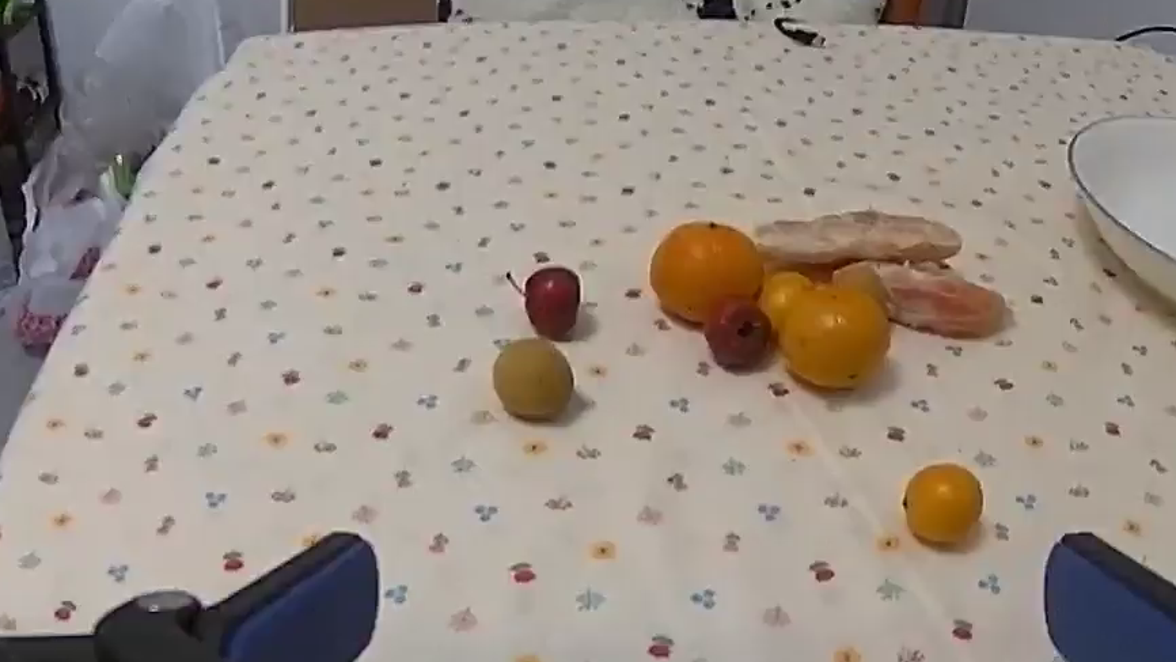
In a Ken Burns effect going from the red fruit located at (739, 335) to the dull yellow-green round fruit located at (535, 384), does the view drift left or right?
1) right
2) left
2
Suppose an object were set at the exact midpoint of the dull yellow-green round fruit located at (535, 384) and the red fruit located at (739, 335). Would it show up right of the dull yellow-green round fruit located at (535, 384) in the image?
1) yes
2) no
1
